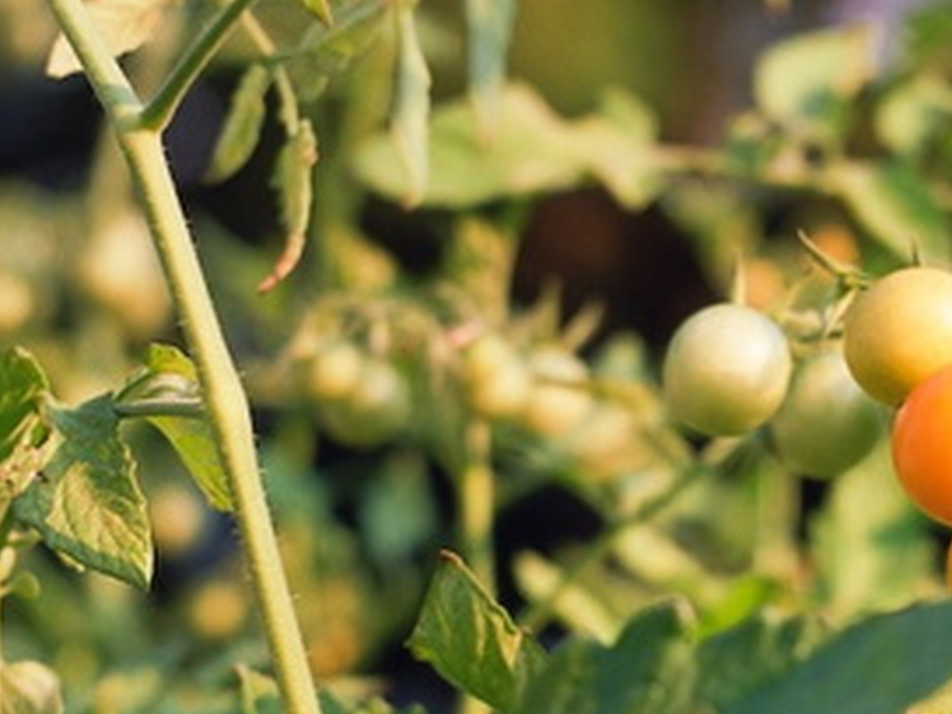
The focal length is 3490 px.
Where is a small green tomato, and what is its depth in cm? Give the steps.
Pixel: (726, 369)
Endpoints: (687, 425), (764, 313)
Size in pixels = sqrt((764 - 687)**2 + (425 - 313)**2) = 136 px
Real size ~ 1.6 cm
Depth = focal length * real size / size in pixels = 3490 * 1.6 / 136 = 41.1 cm
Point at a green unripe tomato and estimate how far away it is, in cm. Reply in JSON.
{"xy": [911, 330], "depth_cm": 37.9}
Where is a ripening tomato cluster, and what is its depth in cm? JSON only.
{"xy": [936, 446], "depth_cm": 36.5}
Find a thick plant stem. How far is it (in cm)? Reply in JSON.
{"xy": [211, 372], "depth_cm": 35.1}
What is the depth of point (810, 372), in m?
0.441
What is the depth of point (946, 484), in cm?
36.6
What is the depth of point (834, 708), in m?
0.300
